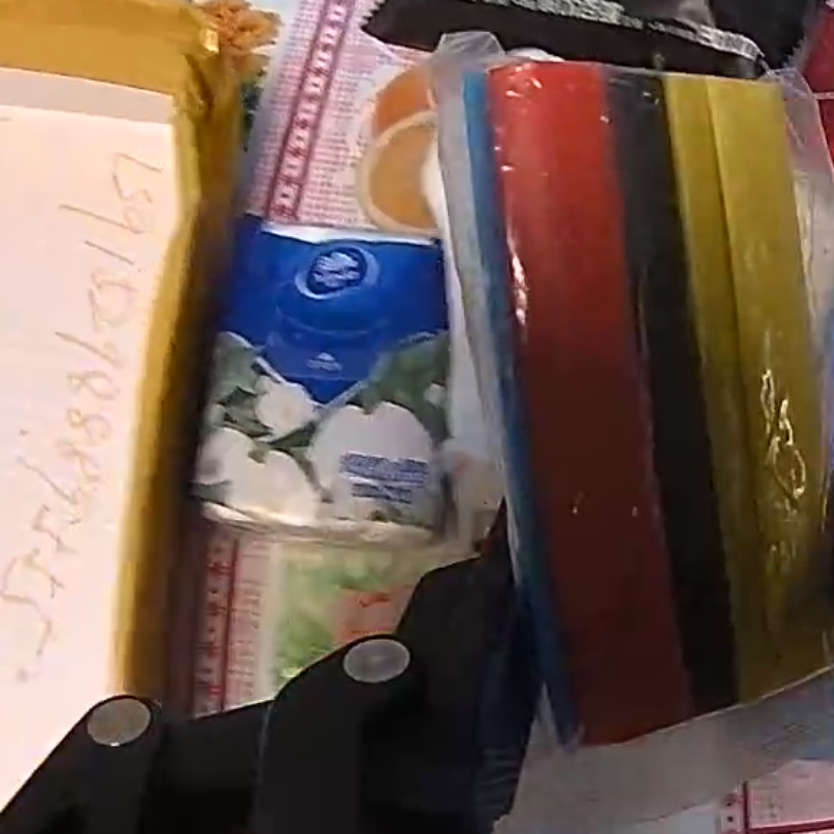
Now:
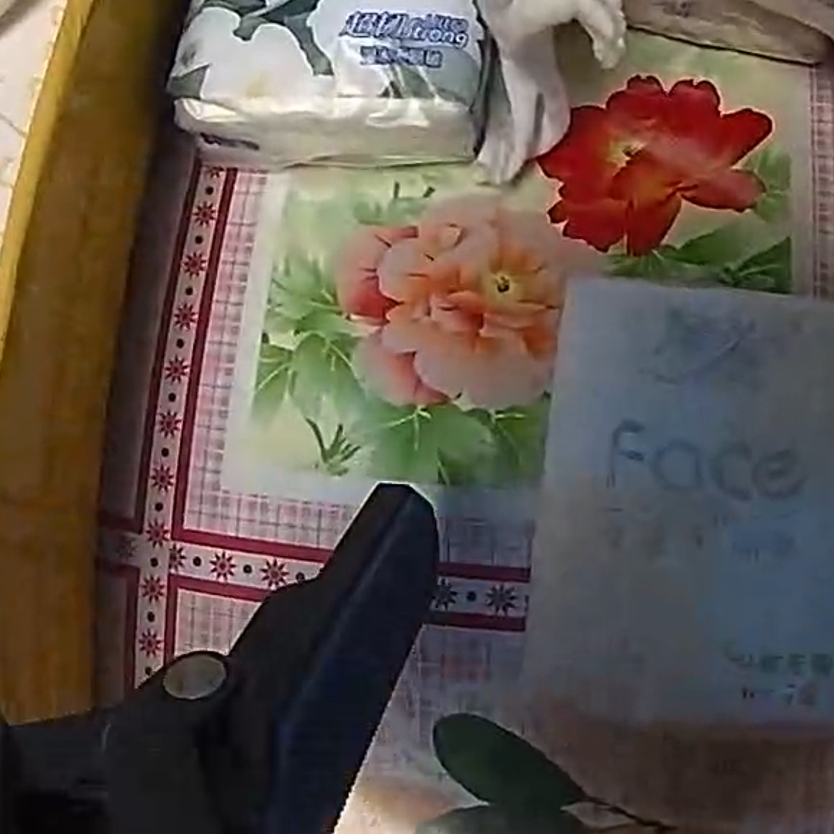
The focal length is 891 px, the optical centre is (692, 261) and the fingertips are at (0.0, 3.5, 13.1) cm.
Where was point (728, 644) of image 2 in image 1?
out of view
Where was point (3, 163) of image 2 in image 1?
[42, 512]
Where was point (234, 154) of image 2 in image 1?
[243, 532]
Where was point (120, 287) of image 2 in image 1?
[161, 631]
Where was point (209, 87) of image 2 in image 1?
[232, 498]
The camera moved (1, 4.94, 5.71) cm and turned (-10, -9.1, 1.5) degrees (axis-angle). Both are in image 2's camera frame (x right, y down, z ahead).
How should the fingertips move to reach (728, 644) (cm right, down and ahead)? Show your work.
In image 1: out of view, so can't triangulate
Estimated depth ≈ 11.4 cm
Right of the camera ≈ 0.5 cm
Down from the camera ≈ 5.2 cm
Offset = (right, down, depth) - fingertips = (0.5, 5.2, 11.4) - (0.0, 3.5, 13.1) = (0.5, 1.7, -1.7) cm
Between the fingers? maybe
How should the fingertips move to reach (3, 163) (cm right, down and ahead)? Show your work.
In image 1: (42, 512)
Lens distortion: significant, but it mostly cancels in the depth
With the camera's turn undone = (42, 512) rotated by (10, 9.1, -1.5) degrees = (258, 348)
Parallax in x = 258 - 3 = 255 px
Pixels from centre = 258 - 692 = -434 px
Depth = (focal length * move right - pixels from centre * move ahead) / parallax = (891 * 1 - (-434) * 5.71) / 255 = (891 - (-2478.14)) / 255 = 3369.14 / 255 = 13.2 cm
Right of the camera ≈ -13.2 cm
Down from the camera ≈ -1.9 cm
Offset = (right, down, depth) - fingertips = (-13.2, -1.9, 13.2) - (0.0, 3.5, 13.1) = (-13.2, -5.4, 0.1) cm
Between the fingers? no
